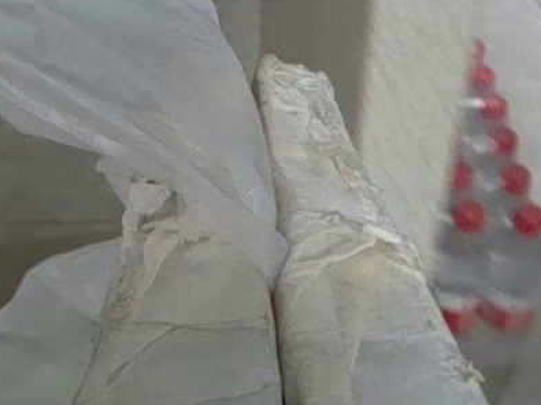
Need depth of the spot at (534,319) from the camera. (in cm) roughly 114.3 cm
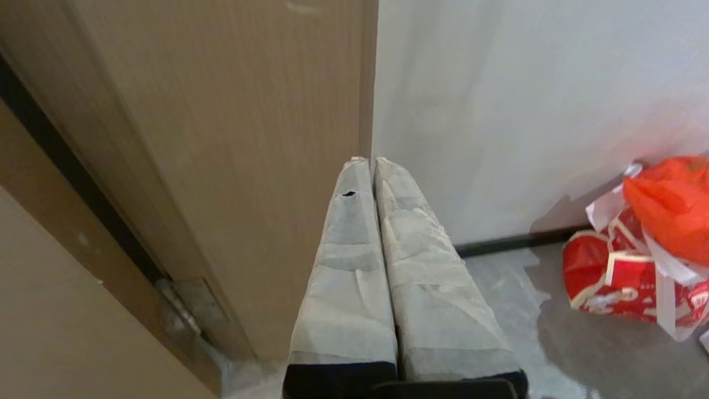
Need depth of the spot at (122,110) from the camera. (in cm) roughly 31.9 cm
